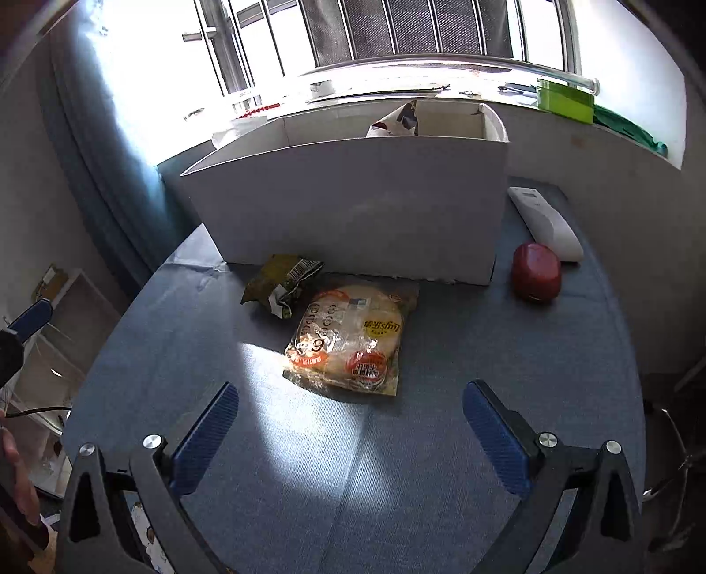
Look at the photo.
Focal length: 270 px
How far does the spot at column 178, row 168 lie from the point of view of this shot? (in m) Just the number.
0.510
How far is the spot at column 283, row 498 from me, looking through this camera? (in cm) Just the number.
12.7
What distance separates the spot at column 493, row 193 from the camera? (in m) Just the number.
0.142
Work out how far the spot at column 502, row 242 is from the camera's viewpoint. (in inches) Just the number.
9.2
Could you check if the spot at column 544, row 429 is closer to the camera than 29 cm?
yes
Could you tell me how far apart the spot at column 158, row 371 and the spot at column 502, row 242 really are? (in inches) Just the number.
14.1
